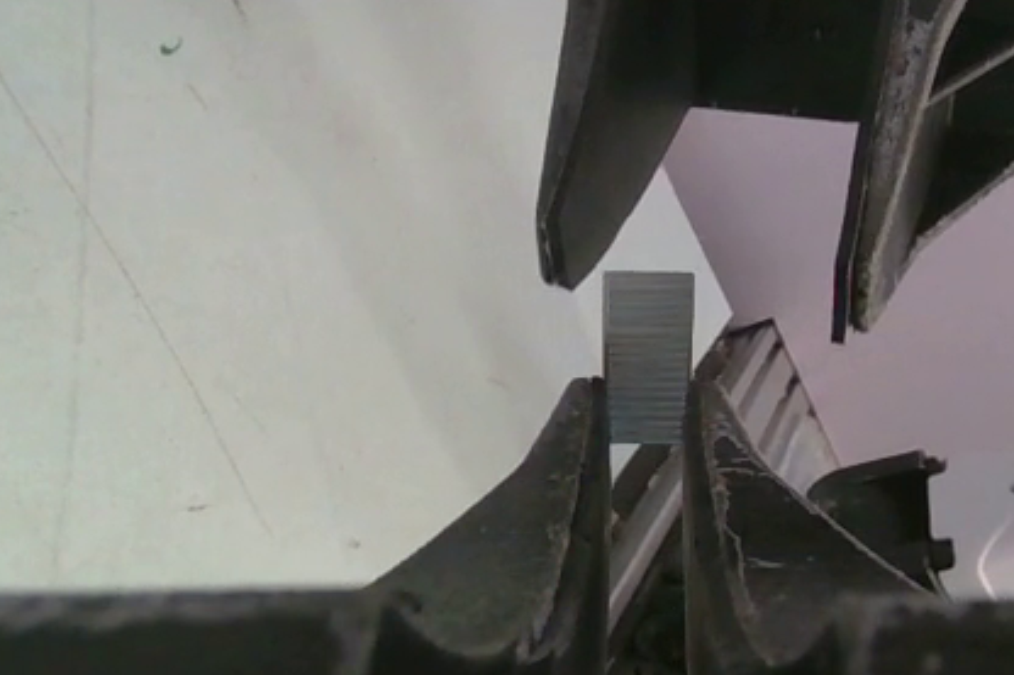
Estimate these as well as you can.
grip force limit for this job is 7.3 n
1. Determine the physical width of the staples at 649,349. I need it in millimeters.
12
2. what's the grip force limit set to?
7.3 n
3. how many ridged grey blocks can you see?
one
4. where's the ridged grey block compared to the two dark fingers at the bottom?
held between their tips
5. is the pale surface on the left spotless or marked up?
it's marked up with some scratches and small specks.
